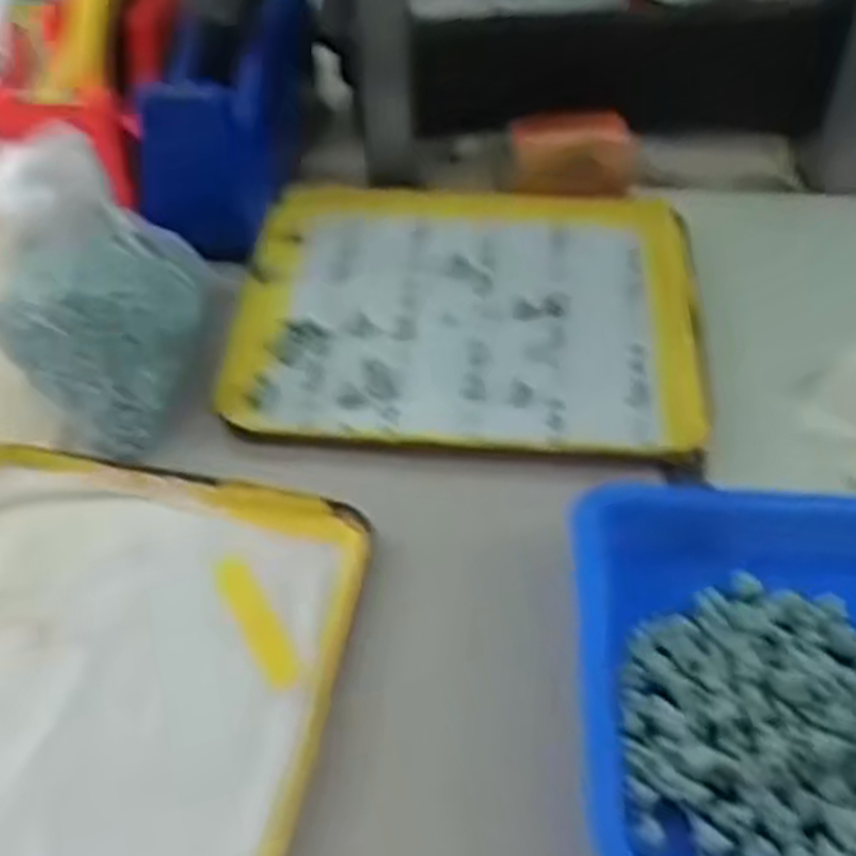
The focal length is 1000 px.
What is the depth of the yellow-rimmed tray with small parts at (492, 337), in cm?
56.5
